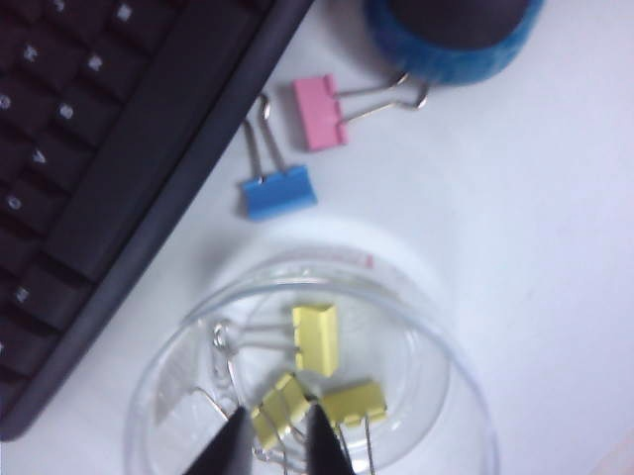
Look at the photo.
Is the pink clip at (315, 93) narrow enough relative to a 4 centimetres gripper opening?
yep
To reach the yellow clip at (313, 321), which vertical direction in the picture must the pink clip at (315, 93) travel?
down
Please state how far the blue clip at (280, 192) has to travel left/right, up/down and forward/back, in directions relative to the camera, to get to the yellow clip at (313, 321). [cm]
right: 1.2 centimetres, down: 4.8 centimetres and forward: 0.2 centimetres
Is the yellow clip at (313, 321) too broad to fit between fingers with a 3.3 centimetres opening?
nope
